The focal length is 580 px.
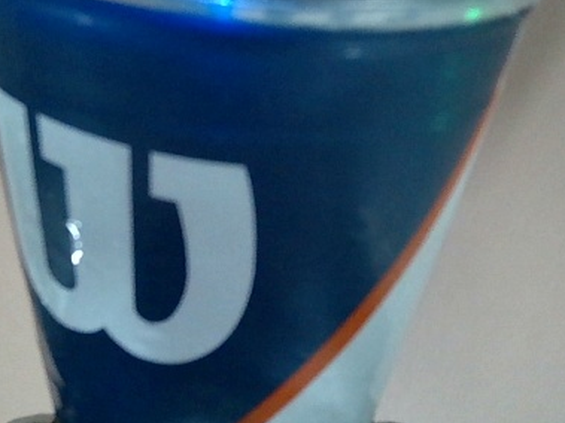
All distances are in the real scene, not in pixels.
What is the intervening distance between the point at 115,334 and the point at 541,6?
141 mm

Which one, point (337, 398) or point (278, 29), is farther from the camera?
point (337, 398)

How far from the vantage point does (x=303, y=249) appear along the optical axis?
0.260ft

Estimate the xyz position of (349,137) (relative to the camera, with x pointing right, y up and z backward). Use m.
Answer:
(0.009, 0.010, -0.078)

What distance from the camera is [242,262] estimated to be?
3.02 inches

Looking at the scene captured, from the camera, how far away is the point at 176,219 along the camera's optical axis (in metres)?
0.073

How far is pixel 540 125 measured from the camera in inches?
6.94

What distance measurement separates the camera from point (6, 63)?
0.245 ft

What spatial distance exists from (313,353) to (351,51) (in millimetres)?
44

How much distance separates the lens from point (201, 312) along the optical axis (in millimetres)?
79

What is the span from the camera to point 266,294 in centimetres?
8.0

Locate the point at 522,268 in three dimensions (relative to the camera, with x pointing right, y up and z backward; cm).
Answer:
(8.4, -2.0, -20.6)

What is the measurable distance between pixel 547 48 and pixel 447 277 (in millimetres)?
85

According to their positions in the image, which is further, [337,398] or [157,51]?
[337,398]

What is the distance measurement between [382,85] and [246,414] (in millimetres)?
53

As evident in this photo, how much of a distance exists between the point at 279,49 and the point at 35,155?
0.035 m

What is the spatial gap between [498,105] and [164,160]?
13.2 cm

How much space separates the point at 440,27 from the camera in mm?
99

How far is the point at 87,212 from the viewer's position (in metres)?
0.075

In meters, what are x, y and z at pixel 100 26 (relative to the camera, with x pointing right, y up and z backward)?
(-0.021, 0.022, -0.066)
